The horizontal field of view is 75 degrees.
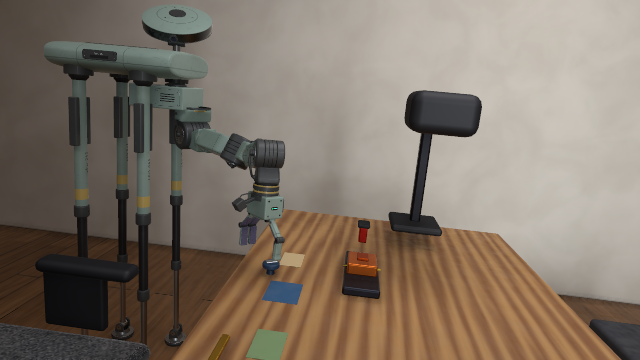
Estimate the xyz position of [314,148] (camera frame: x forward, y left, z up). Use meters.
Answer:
(2.793, 0.037, 0.210)

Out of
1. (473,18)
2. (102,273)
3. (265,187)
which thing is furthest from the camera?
(473,18)

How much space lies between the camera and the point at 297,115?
2.761m

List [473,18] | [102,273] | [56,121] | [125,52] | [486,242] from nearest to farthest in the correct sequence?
[102,273] < [125,52] < [486,242] < [473,18] < [56,121]

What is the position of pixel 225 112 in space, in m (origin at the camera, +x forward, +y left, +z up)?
(2.803, 0.632, 0.452)

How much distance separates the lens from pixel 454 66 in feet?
8.549

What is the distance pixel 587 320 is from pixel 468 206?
3.131 feet

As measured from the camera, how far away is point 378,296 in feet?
3.209

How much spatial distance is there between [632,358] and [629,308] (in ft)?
4.349

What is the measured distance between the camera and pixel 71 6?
2.762 m

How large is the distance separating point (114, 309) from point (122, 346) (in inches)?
46.88

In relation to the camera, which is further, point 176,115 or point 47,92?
point 47,92

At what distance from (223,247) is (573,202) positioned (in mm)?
2368

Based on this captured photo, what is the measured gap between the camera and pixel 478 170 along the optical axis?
107.01 inches

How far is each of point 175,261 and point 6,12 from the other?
229.2cm

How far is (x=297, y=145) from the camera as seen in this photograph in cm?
280.0

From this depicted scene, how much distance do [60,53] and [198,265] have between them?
1.711 metres

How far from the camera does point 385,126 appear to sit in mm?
2720

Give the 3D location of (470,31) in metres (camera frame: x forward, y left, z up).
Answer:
(2.557, -0.918, 0.906)

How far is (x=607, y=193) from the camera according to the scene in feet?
8.755

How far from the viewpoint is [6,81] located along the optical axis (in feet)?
9.543

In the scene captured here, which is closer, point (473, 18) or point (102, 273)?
point (102, 273)

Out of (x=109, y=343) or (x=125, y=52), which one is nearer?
(x=109, y=343)
